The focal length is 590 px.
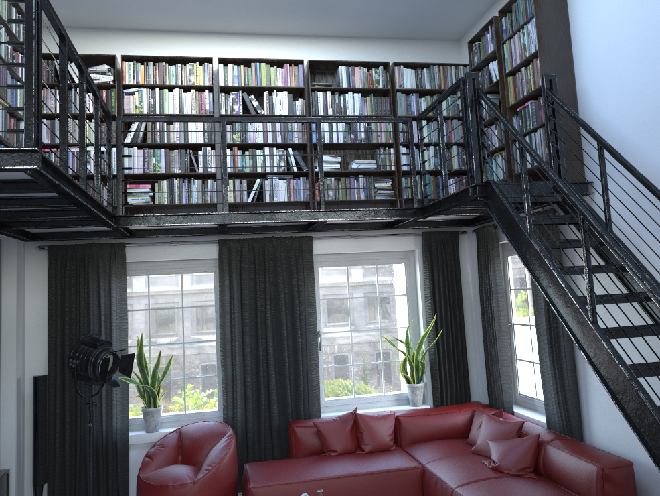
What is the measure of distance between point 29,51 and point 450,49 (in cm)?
492

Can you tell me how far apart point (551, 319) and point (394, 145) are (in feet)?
7.60

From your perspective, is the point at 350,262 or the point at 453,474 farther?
the point at 350,262

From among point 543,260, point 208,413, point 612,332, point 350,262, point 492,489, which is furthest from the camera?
point 350,262

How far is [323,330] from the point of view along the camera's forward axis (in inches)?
243

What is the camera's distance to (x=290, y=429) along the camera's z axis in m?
5.55

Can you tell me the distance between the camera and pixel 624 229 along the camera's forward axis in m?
4.08

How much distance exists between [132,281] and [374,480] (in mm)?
2930

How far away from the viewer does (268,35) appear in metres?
6.15

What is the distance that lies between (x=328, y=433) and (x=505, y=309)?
2.04 m

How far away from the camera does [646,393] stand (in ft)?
9.12

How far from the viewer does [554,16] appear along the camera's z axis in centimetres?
453

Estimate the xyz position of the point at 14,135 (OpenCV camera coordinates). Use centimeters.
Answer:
(-241, -86, 451)

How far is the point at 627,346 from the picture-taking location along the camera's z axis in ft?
13.5

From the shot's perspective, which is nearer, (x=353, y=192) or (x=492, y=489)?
(x=492, y=489)

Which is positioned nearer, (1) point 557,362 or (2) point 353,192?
(1) point 557,362

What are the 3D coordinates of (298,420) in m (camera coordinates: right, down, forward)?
(-0.30, 1.63, 5.67)

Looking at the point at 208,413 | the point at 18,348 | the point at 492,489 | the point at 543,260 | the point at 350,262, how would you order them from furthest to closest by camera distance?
the point at 350,262 → the point at 208,413 → the point at 18,348 → the point at 492,489 → the point at 543,260

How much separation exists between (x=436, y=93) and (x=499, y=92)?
3.13ft

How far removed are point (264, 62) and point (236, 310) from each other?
248cm

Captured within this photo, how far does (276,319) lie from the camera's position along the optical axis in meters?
5.84

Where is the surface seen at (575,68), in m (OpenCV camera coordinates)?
(1.90, -1.39, 4.51)

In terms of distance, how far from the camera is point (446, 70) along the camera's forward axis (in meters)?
6.23
